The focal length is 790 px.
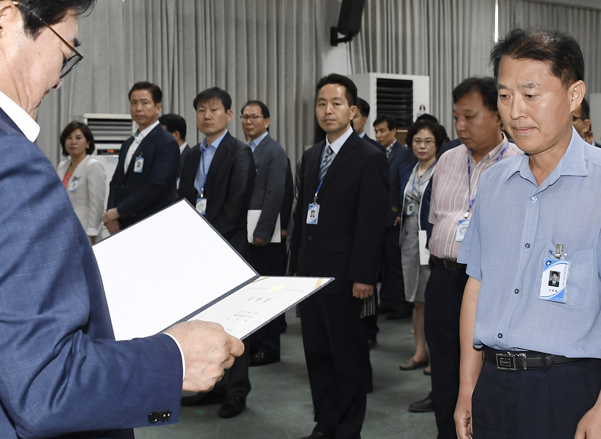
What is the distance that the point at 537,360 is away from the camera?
5.17 ft

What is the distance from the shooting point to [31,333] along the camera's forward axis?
85 cm

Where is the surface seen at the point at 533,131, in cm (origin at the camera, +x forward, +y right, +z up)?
(165, 48, 18)

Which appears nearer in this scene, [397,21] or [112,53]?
[112,53]

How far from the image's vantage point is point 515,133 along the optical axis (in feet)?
5.50

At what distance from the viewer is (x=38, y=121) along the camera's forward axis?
6.99 m

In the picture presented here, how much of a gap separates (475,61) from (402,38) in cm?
117

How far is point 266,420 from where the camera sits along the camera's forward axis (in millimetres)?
3870

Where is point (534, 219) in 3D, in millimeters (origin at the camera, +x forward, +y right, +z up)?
(1645, 484, -1)

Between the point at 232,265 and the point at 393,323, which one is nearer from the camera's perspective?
the point at 232,265

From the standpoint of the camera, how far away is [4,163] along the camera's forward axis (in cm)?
86

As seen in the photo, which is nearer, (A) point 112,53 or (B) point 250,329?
(B) point 250,329

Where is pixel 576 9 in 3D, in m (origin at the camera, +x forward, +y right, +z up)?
(10.77, 3.70, 2.81)

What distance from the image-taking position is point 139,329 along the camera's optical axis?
1.30 m

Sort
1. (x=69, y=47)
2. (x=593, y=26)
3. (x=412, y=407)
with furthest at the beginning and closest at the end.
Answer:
(x=593, y=26)
(x=412, y=407)
(x=69, y=47)

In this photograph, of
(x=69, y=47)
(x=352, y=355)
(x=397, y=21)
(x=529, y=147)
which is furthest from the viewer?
(x=397, y=21)

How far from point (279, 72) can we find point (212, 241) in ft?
23.4

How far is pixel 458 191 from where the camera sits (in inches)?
117

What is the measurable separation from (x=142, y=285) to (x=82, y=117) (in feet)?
19.6

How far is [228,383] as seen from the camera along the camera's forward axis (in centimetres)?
404

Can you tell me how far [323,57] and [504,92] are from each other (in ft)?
23.4

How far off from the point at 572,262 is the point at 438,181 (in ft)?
5.09

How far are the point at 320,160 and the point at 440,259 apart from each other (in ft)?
2.76
